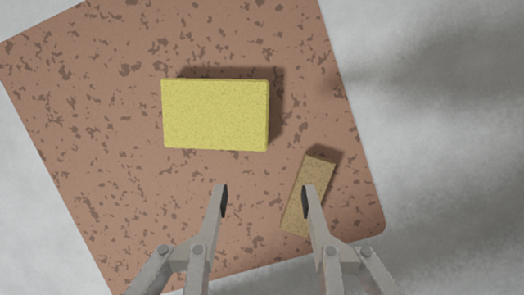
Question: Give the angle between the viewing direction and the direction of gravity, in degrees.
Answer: Around 12 deg

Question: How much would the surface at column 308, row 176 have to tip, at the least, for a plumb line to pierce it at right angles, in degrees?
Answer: Around 0 deg

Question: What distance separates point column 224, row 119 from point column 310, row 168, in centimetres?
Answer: Around 9.3 centimeters

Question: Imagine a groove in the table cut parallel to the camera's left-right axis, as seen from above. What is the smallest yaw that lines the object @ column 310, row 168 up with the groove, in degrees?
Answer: Around 73 deg

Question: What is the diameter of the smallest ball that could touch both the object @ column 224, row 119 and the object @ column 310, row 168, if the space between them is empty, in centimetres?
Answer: Around 3.7 centimeters

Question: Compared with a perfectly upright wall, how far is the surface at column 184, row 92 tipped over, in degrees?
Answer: Around 90 deg

